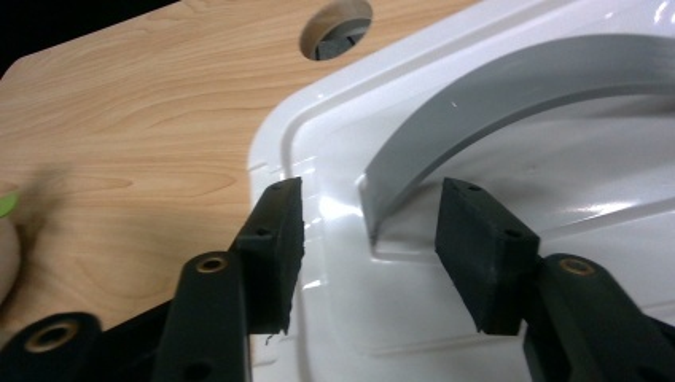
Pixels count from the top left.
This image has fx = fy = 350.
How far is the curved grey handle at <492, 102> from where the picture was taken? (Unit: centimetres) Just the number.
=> 9.3
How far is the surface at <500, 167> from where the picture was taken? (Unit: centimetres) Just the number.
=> 13.3
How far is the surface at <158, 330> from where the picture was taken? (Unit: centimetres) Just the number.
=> 6.8
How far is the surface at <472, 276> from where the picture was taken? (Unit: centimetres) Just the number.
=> 8.2
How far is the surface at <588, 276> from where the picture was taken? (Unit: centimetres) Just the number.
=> 6.5
